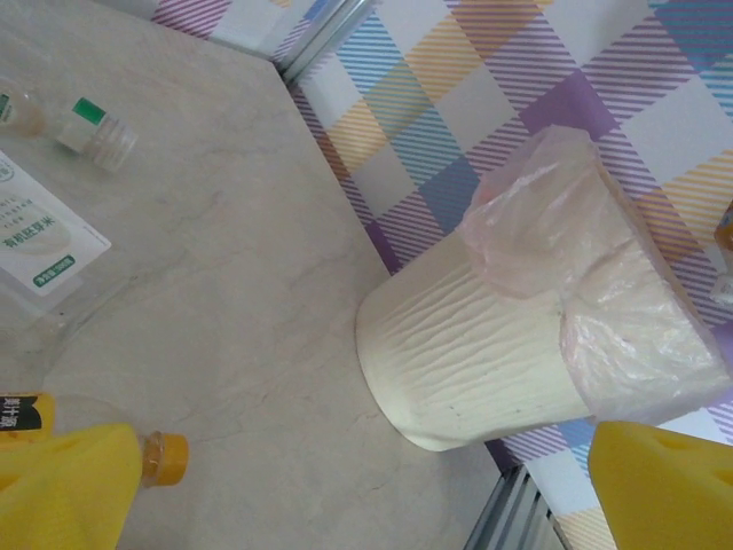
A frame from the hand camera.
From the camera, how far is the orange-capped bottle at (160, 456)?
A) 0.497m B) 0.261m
B
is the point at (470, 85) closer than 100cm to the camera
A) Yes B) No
A
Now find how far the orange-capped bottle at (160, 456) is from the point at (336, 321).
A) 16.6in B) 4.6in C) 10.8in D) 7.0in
C
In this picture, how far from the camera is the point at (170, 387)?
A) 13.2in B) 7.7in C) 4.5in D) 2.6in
A
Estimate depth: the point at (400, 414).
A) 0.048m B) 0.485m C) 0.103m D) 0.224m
B
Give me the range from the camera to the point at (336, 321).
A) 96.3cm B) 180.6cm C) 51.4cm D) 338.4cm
C
